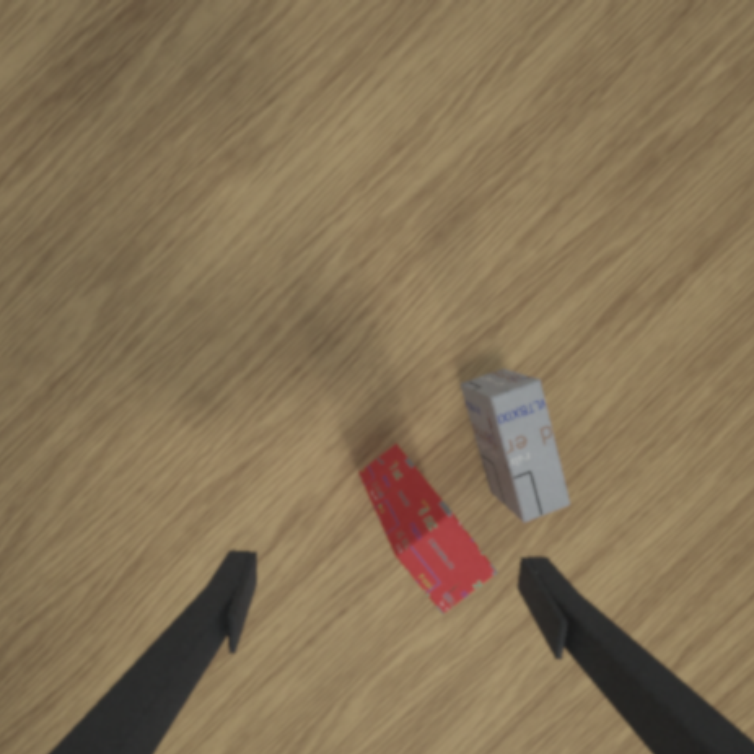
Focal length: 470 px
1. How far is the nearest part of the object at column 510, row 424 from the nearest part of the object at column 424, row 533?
0.03m
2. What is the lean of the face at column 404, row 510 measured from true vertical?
0°
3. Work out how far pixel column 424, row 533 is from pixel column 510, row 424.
0.08m
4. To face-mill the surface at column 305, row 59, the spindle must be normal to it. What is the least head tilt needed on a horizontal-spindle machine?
90°
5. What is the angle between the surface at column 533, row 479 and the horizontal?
0°
